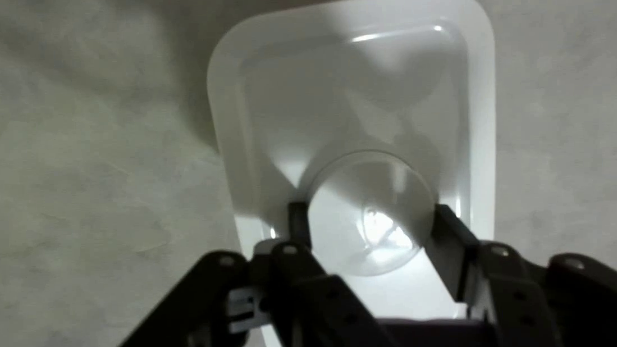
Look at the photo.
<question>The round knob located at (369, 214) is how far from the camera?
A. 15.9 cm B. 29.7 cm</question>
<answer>A.</answer>
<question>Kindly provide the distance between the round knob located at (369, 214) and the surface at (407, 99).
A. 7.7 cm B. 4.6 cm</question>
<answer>B.</answer>
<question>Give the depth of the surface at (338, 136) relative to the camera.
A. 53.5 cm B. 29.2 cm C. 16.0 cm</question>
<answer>C.</answer>
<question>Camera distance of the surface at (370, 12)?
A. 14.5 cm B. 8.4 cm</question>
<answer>A.</answer>
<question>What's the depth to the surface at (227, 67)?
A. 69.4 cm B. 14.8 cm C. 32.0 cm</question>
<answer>B.</answer>
